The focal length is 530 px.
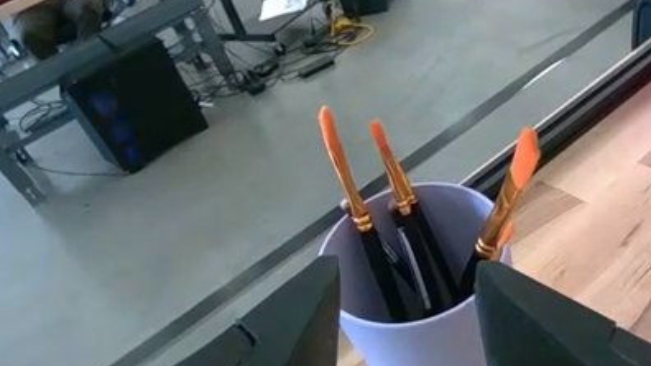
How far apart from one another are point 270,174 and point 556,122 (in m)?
1.770

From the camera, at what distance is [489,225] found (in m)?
0.193

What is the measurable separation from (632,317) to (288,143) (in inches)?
80.20

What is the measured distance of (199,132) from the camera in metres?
2.646

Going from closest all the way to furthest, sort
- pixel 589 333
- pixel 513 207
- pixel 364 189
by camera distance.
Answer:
pixel 589 333
pixel 513 207
pixel 364 189

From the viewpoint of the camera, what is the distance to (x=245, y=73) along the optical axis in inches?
113.43

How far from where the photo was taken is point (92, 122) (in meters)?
2.367

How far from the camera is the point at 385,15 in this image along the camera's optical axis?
3.006m

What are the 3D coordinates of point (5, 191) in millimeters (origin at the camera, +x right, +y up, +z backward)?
(-1664, -43, -2874)

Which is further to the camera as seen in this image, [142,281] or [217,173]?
[217,173]

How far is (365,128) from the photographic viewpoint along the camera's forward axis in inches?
85.28

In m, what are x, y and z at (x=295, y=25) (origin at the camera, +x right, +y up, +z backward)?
(-0.179, 0.958, -3.258)

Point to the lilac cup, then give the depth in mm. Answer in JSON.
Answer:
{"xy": [429, 347], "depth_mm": 189}

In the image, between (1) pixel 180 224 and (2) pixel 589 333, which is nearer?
(2) pixel 589 333

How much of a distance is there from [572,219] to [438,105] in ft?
5.959

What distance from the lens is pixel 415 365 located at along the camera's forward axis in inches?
7.79

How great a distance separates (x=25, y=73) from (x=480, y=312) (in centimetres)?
269.2

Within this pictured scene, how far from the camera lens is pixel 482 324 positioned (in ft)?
0.324
